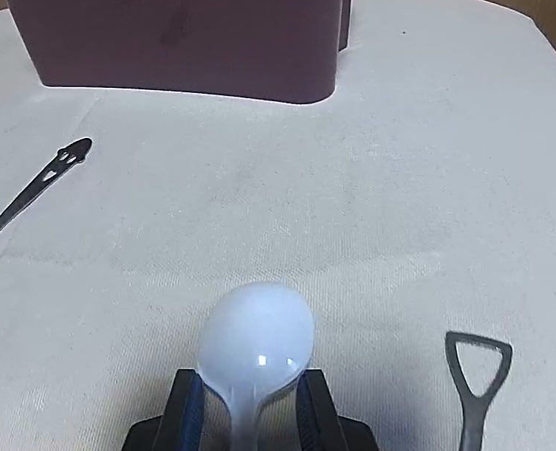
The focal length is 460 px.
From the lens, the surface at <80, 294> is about 14.5cm away.
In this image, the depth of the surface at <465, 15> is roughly 28.6cm.
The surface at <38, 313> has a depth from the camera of 14.0cm.
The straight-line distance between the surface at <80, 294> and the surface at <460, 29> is 27.7cm.
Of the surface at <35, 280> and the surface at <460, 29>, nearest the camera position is the surface at <35, 280>.
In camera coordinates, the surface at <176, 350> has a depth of 13.1cm.
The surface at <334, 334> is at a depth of 13.4cm.
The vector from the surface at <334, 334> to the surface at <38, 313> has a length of 10.0cm.
